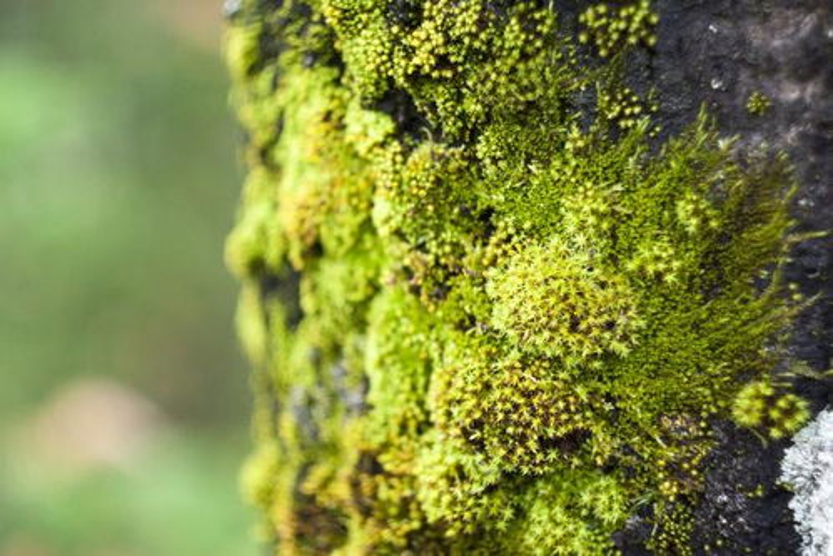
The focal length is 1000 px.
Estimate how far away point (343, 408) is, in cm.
24.5
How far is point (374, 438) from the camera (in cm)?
23.3
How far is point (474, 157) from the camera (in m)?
0.21
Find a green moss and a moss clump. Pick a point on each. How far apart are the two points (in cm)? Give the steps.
Green moss: at (770, 409), depth ~ 19.2 cm
Moss clump: at (561, 303), depth ~ 20.0 cm
Gap in the image plane ~ 4.4 cm
Depth gap = 20.0 - 19.2 = 0.8 cm
Distance = sqrt(gap in the image plane**2 + depth gap**2) = sqrt(4.4**2 + 0.8**2) = 4.5 cm
